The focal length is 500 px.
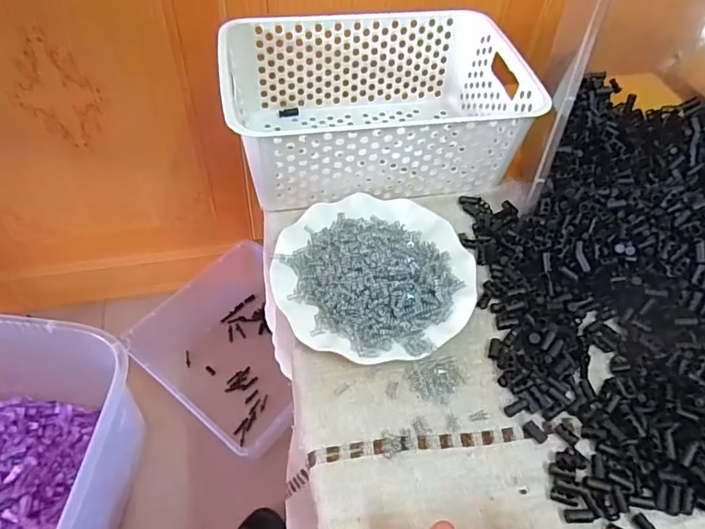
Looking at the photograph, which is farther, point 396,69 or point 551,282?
point 396,69

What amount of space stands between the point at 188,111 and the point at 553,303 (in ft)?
1.804

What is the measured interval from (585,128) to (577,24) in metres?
0.373

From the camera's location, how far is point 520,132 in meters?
0.489

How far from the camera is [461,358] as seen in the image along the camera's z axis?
435 millimetres

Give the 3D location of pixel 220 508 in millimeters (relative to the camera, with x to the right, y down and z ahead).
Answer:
(-207, 381, 779)

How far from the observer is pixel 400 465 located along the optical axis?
0.375 m

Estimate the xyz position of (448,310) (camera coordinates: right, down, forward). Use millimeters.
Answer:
(84, 41, 440)

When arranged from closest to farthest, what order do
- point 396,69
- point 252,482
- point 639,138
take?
point 639,138, point 396,69, point 252,482

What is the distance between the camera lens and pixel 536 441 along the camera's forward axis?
15.44 inches

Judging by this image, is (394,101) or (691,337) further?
(394,101)

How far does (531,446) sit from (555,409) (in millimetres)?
37

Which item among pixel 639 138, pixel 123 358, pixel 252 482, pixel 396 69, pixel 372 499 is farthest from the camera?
pixel 252 482

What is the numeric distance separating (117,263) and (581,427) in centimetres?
82.9

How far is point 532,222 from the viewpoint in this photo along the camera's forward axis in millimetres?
481

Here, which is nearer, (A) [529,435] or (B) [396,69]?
(A) [529,435]

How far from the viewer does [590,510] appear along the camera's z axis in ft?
1.175

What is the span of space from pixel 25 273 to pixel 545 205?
0.874 m

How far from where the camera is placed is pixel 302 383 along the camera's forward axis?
1.338ft

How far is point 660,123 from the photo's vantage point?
1.814 ft

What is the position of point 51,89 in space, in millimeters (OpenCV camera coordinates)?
(-392, -228, 648)

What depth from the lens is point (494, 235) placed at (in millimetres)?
510

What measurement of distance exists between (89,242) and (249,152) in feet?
1.843
